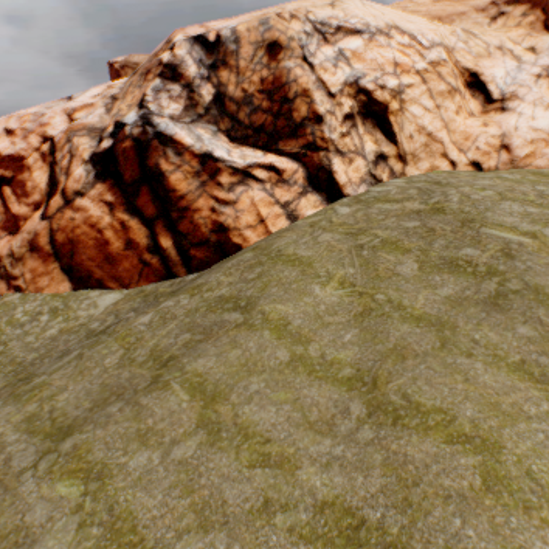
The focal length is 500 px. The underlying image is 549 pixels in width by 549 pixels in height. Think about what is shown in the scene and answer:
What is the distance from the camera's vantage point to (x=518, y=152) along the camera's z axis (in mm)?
28310

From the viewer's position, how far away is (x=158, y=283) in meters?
27.4

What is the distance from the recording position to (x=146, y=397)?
14754 mm

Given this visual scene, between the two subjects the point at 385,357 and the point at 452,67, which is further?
the point at 452,67

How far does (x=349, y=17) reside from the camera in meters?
26.6

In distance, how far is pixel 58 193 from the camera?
2916 centimetres

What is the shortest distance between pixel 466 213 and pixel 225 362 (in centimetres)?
1157

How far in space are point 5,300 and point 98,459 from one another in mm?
20327

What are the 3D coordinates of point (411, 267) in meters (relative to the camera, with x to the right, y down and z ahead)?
(5.02, -0.32, 17.71)

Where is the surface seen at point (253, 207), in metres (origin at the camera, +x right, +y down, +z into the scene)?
(-1.00, -3.56, 25.21)

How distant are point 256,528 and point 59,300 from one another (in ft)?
72.8

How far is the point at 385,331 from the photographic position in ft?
48.2

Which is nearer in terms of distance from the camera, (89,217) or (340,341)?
(340,341)

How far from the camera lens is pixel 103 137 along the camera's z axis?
92.8 feet

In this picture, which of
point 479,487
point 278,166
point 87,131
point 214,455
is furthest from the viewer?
point 87,131

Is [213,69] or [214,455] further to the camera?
[213,69]

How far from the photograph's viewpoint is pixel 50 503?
39.8 ft

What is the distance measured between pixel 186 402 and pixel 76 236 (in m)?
17.7

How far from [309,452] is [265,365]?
349 cm

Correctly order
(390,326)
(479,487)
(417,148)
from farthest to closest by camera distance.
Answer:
(417,148), (390,326), (479,487)

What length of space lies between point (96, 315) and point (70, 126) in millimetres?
11529

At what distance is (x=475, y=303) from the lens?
49.1 feet

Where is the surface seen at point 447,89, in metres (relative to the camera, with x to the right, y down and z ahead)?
(10.23, -11.01, 27.37)
